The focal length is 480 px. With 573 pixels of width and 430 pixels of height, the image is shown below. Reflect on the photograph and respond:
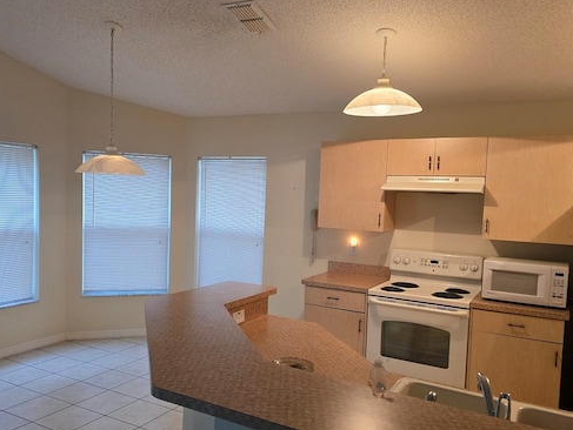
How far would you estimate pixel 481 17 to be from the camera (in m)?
2.56

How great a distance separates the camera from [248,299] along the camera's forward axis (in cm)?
281

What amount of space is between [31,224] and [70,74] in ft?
4.97

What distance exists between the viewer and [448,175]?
3.79 meters

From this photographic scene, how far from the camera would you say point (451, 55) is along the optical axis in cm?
313

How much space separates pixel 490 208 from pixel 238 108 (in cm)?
270

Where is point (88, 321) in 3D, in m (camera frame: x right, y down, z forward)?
(-2.19, 1.18, 5.24)

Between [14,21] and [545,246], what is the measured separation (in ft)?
14.3

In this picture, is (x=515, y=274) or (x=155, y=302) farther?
(x=515, y=274)

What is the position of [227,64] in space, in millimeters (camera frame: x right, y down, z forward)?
(-458, -1174, 3782)

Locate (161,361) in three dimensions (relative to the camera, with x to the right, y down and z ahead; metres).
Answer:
(-0.42, 0.49, 1.57)

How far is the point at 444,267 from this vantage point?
13.4 ft

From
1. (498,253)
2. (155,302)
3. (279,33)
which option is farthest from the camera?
(498,253)

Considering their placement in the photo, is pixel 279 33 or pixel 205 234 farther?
pixel 205 234

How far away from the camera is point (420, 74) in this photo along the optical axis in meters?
3.52

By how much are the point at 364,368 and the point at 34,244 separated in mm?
3936

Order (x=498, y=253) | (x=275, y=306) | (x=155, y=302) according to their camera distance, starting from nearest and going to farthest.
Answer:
(x=155, y=302) → (x=498, y=253) → (x=275, y=306)

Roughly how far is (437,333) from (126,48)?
3.19 m

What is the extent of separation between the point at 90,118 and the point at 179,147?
1.00m

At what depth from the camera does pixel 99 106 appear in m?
5.12

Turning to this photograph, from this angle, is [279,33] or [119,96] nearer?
[279,33]

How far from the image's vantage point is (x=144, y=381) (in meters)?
4.13

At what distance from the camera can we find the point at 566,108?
149 inches
